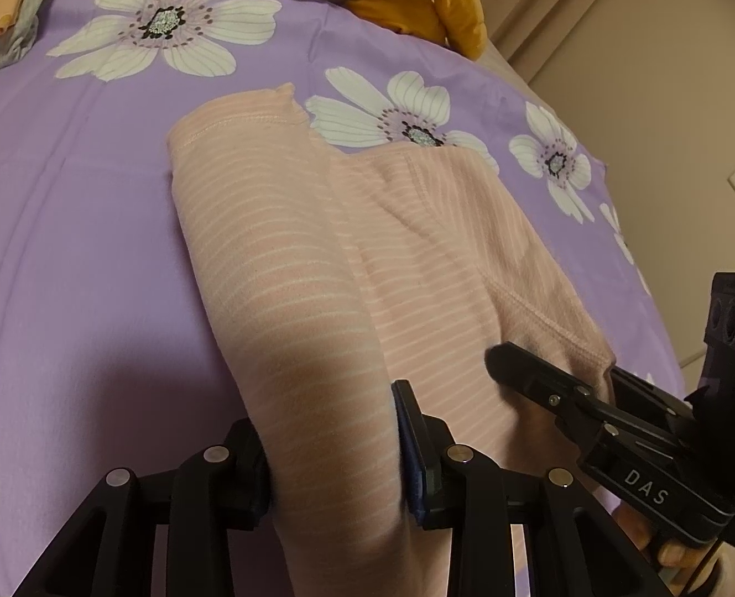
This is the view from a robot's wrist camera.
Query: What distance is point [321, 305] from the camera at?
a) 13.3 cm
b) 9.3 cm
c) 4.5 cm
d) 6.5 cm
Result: b
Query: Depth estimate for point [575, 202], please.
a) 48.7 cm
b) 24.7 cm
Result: a
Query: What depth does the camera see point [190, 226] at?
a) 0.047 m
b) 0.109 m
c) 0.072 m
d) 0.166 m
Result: b
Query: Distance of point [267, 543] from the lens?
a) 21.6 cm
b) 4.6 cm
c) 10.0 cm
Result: c
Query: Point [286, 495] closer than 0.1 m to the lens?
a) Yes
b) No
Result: a
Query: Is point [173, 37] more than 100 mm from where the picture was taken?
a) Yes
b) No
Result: a
